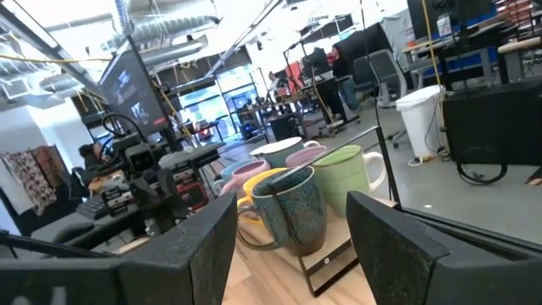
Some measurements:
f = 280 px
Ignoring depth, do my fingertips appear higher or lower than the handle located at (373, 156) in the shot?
lower
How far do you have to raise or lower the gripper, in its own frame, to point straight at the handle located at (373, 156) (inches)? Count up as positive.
-4.3
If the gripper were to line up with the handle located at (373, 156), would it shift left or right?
right
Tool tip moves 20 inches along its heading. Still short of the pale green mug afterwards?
no
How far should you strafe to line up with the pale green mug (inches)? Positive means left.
-4.0
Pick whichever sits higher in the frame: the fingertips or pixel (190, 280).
the fingertips
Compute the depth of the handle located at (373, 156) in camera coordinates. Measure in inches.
18.2
